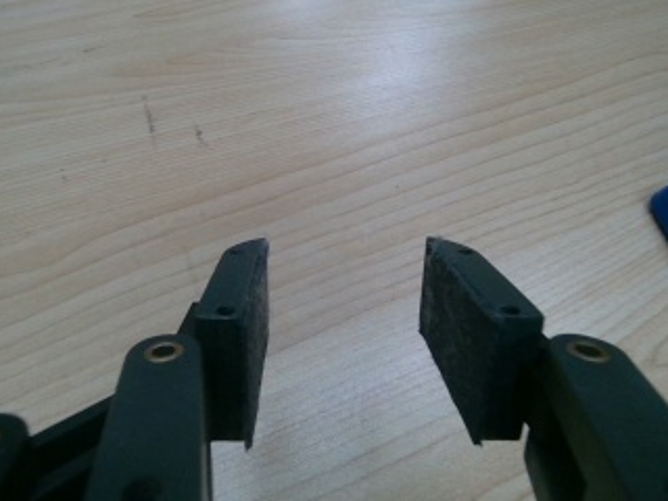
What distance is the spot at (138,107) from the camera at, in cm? 22.1 cm.
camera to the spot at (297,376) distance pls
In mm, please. 151 mm.
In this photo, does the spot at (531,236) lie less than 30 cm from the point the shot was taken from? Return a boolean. True
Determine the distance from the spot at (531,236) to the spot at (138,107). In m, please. 0.193 m.
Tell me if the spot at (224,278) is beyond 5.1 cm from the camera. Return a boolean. True
